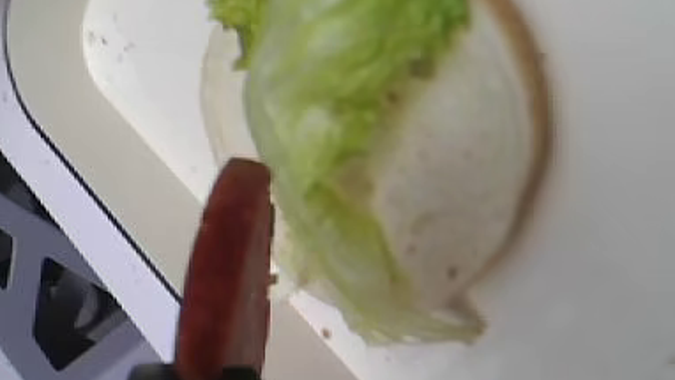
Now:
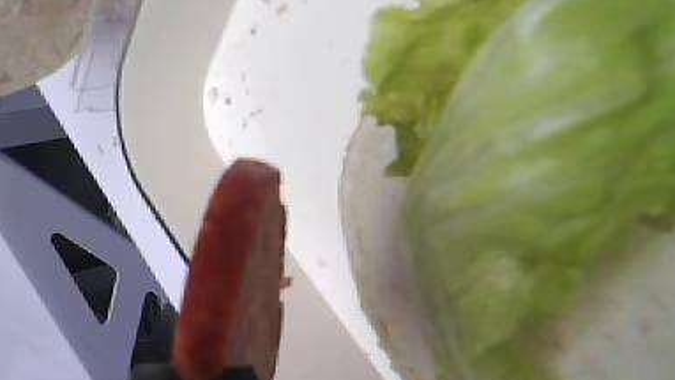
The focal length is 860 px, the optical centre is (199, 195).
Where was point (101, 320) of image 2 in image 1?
[3, 285]
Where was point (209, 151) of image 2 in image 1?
[90, 87]
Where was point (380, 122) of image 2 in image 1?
[225, 27]
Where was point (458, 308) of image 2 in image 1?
[289, 156]
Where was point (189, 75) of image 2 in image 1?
[68, 20]
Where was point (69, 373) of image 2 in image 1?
out of view
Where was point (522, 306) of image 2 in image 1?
[333, 146]
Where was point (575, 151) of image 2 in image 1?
[355, 13]
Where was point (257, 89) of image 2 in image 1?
[127, 26]
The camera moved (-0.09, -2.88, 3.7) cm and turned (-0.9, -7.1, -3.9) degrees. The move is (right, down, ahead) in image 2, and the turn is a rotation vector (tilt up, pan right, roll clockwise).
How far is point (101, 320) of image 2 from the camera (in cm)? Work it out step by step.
Same point in image 1: (3, 285)
Lens distortion: small
With the camera's turn undone = (3, 285) rotated by (0.9, 7.1, 3.9) degrees = (108, 260)
Disparity in y = 260 - 320 = -60 px
Pixels from centre = 260 - 195 = 65 px
Depth = (focal length * move down - pixels from centre * move ahead) / disparity = (860 * (-2.88) - 65 * 3.7) / (-60) = (-2476.8 - 240.5) / (-60) = -2717.3 / (-60) = 45.3 cm
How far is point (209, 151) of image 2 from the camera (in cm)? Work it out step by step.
Same point in image 1: (90, 87)
Lens distortion: small
With the camera's turn undone = (90, 87) rotated by (0.9, 7.1, 3.9) degrees = (205, 71)
Disparity in y = 71 - 151 = -80 px
Pixels from centre = 71 - 195 = -124 px
Depth = (focal length * move down - pixels from centre * move ahead) / disparity = (860 * (-2.88) - (-124) * 3.7) / (-80) = (-2476.8 - (-458.8)) / (-80) = -2018 / (-80) = 25.2 cm
